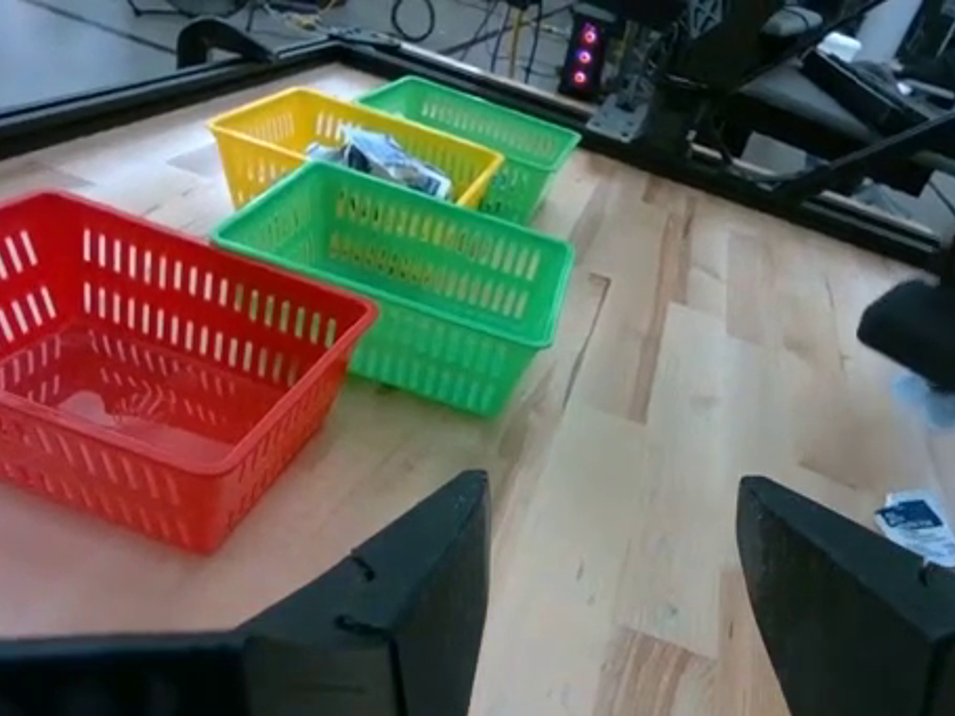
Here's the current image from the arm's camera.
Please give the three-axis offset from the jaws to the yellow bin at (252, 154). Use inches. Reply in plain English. 7.4 inches to the left, 1.8 inches up and 12.4 inches forward in the hand's frame.
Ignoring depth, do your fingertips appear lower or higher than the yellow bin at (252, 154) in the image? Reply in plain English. In the image, the fingertips appear lower than the yellow bin at (252, 154).
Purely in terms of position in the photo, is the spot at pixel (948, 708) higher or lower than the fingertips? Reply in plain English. In the photo, the spot at pixel (948, 708) appears lower than the fingertips.
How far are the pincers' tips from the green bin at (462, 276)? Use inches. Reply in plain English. My estimate: 11.8 inches.
